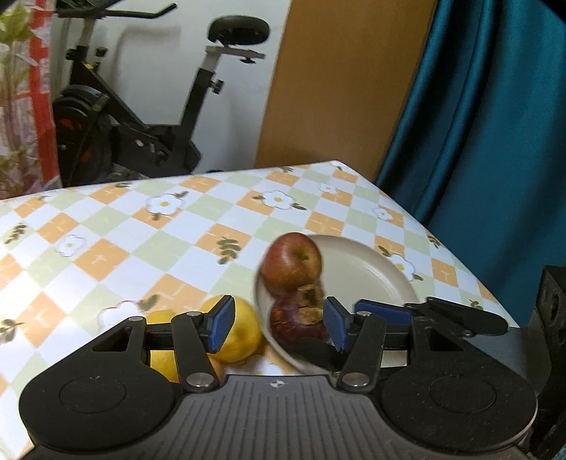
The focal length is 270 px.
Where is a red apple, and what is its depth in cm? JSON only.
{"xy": [292, 264], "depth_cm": 24.9}
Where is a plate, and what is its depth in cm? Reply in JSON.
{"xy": [356, 272], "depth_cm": 33.2}
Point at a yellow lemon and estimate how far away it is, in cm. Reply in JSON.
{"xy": [244, 337], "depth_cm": 19.2}
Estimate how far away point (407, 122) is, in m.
0.549
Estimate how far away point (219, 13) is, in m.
0.802
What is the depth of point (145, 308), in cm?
23.8
